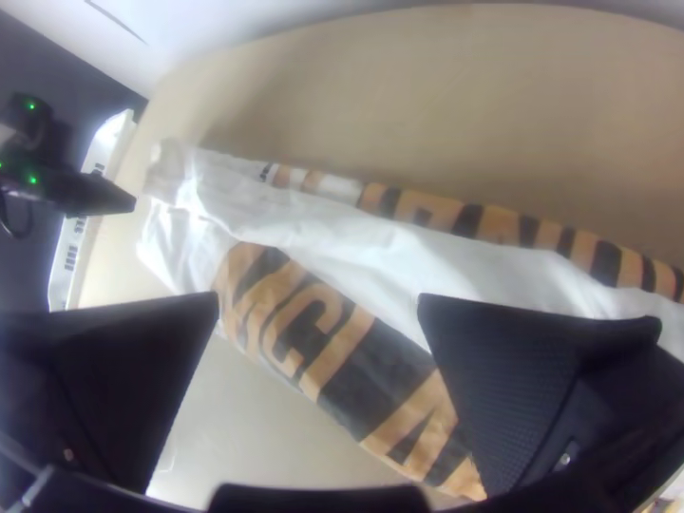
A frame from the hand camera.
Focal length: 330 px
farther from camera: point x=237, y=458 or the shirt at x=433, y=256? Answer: point x=237, y=458
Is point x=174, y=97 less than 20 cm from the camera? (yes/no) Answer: no
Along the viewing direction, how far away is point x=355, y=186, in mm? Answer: 240
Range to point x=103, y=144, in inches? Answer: 30.3
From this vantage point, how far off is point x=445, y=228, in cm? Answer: 19.8
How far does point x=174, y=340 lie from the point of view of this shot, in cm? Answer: 7.4
